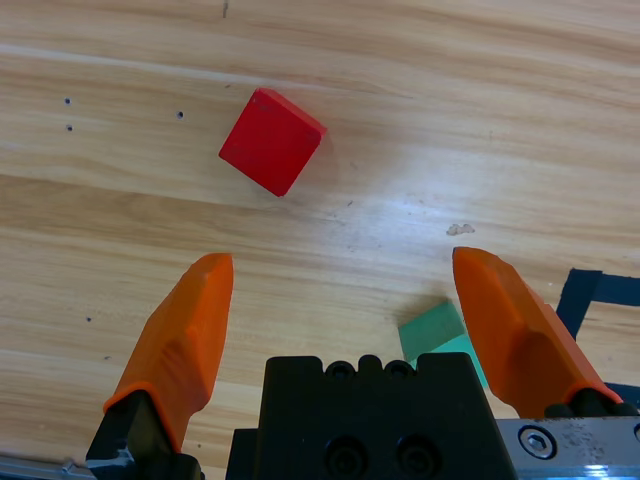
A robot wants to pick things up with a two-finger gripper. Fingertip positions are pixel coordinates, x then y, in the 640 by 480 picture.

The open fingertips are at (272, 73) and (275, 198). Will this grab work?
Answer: Yes

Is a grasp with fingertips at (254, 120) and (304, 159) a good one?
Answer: No

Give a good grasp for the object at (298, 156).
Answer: [[232, 107], [324, 171]]

